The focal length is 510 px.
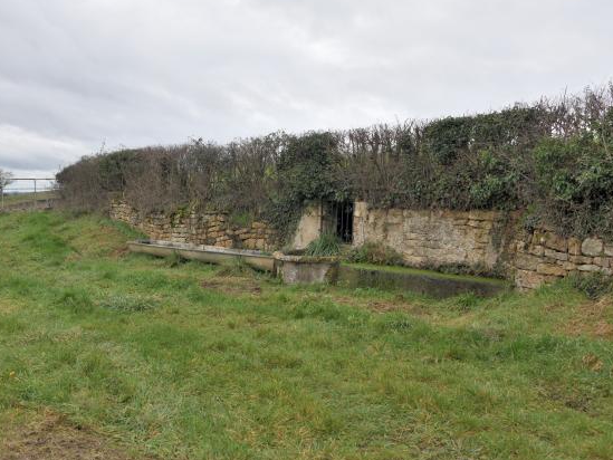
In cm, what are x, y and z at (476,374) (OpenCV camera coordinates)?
(146, 125, 434)

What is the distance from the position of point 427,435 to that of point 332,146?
817 cm

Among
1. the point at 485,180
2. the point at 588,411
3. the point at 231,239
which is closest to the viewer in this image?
the point at 588,411

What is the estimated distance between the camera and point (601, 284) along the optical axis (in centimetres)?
608

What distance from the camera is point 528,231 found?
7.05 meters

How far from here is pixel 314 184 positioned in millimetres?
10746

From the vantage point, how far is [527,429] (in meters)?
3.37

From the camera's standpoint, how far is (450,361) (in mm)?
4725

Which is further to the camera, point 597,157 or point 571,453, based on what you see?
point 597,157

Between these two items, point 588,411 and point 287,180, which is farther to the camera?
point 287,180

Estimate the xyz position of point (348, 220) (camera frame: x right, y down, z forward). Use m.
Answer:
(0.91, -0.20, 10.83)

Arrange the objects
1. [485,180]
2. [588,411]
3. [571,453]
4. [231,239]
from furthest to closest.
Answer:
[231,239] > [485,180] > [588,411] > [571,453]

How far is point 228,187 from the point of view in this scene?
13.0 meters

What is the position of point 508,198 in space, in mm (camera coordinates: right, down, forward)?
(3130, -493, 7766)

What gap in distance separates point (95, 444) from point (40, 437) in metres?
0.40

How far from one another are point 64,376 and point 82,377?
0.14m

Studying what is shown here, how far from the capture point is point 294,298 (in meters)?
7.40

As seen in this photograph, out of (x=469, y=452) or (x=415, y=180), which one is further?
(x=415, y=180)

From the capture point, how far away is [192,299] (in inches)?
296

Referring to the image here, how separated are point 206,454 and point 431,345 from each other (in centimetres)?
275

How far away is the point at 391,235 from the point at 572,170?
357 centimetres

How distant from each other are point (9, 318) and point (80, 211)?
1445cm

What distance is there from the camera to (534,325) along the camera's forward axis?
544 centimetres
